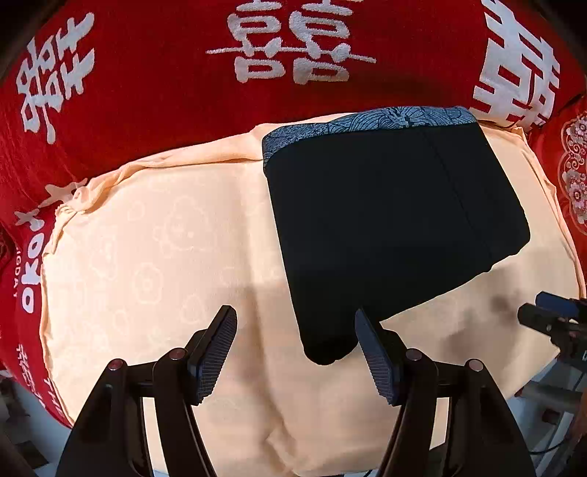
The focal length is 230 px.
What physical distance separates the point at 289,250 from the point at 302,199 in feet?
0.14

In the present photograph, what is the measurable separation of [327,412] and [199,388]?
0.19 metres

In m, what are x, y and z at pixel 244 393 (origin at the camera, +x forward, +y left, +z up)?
(0.200, 0.056, -0.154)

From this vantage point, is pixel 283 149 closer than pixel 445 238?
No

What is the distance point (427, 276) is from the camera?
0.15 metres

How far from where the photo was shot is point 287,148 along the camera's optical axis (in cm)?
19.1

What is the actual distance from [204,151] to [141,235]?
14.3cm

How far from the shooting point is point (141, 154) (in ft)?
0.84

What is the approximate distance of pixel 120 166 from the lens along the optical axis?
0.850 feet

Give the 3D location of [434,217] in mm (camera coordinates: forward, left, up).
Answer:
(162, -115, 26)

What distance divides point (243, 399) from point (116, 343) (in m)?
0.18

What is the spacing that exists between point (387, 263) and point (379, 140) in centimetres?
11.8

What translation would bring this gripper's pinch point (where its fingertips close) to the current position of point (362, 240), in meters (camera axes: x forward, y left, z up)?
(0.030, -0.048, 0.041)

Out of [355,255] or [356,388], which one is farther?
[356,388]

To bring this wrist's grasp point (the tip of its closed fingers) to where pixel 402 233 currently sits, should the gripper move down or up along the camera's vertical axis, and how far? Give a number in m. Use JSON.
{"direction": "up", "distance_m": 0.047}

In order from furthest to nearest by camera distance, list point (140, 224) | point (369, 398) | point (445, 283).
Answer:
point (140, 224) → point (369, 398) → point (445, 283)

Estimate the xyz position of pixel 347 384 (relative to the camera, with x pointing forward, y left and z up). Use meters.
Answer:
(0.195, -0.052, -0.137)

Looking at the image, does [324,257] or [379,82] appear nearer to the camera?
[324,257]

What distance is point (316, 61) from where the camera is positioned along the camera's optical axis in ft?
0.61

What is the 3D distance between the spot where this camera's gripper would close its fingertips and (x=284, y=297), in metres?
0.10

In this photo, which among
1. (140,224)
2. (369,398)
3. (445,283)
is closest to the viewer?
(445,283)

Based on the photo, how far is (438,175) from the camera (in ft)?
0.56

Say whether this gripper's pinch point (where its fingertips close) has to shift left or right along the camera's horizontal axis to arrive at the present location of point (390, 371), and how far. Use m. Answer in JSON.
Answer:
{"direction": "right", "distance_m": 0.034}

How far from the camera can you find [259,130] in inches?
10.90

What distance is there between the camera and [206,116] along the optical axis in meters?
0.24

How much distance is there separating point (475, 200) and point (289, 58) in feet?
0.80

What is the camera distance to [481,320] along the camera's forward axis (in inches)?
7.68
